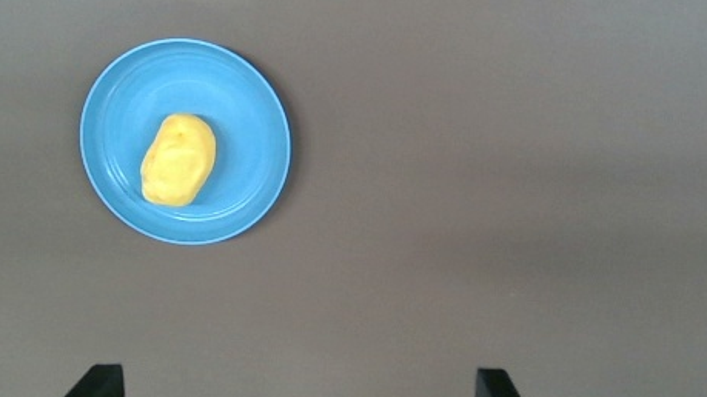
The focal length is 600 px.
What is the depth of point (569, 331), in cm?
63.5
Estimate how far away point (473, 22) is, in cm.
56.0
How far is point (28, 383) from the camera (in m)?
0.652
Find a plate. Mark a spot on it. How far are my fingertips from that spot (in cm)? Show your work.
Where the fingertips would meet: at (306, 380), depth ~ 16.4 cm
Plate: at (162, 77), depth ~ 56.7 cm
Ahead = object depth - fingertip depth = 56.7 - 16.4 = 40.3 cm
Right of the fingertips ~ -16.4 cm
Down from the fingertips ~ -14.2 cm
Total distance = sqrt(ahead**2 + right**2 + down**2) = sqrt(40.3**2 + (-16.4)**2 + (-14.2)**2) = 45.8 cm
